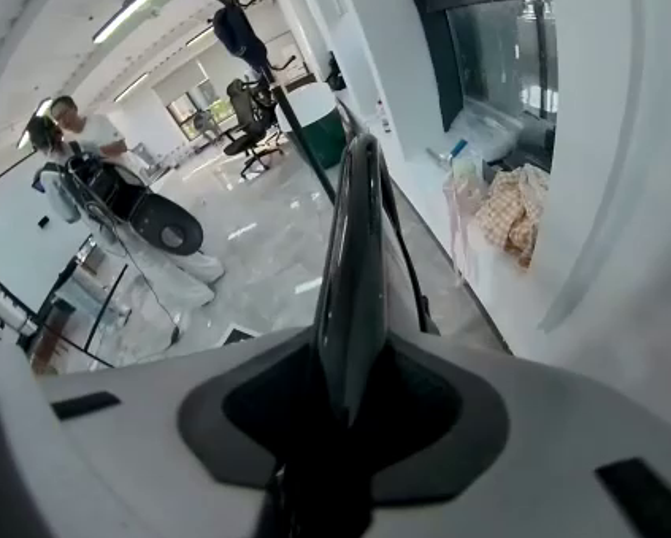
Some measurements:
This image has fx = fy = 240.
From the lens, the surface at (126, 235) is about 44.6 inches away.
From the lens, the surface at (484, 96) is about 27.2 inches away.
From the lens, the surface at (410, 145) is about 37.9 inches away.
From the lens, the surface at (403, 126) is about 35.0 inches away.
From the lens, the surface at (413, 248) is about 50.0 inches away.
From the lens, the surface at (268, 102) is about 113.5 inches away.
